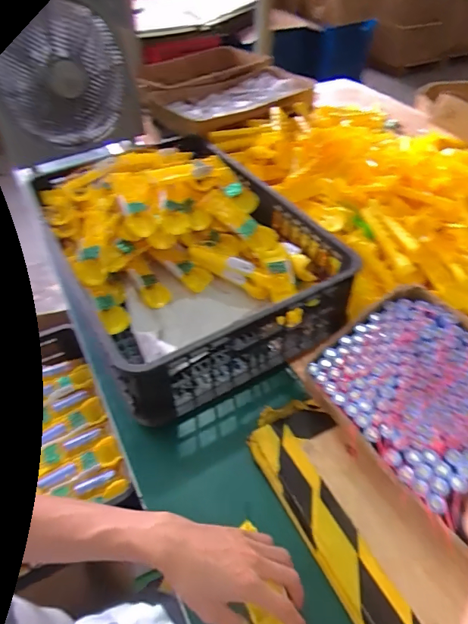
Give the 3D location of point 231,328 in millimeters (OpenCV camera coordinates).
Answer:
(-4, 22, 564)

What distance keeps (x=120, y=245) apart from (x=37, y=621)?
1.881ft

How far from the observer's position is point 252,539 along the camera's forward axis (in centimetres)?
45.7

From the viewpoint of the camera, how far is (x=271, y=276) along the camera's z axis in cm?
75.1

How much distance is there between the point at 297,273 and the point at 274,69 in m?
0.771

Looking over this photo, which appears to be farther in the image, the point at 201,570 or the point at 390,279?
the point at 390,279

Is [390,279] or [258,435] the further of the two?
[390,279]

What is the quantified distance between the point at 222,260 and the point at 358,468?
1.359 ft

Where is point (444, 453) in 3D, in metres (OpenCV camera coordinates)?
(0.247, 0.166, 0.495)

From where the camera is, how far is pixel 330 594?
18.73 inches

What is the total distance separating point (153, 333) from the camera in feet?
2.273

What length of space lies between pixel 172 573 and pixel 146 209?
0.588 metres

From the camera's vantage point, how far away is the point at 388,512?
519 mm

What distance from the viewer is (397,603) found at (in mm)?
446

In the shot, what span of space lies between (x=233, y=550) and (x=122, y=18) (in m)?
1.176

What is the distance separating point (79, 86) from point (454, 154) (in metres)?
0.902

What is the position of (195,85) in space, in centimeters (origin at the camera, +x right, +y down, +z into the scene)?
(-10.6, -61.5, 114.7)

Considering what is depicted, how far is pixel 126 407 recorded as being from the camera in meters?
0.636

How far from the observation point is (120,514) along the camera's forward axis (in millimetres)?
455

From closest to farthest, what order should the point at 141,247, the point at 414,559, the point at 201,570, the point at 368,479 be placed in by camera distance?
the point at 201,570 < the point at 414,559 < the point at 368,479 < the point at 141,247

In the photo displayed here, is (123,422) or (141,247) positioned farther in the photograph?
(141,247)

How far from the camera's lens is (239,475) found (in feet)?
1.872

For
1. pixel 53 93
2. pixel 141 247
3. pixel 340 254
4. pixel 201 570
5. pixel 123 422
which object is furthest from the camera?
pixel 53 93
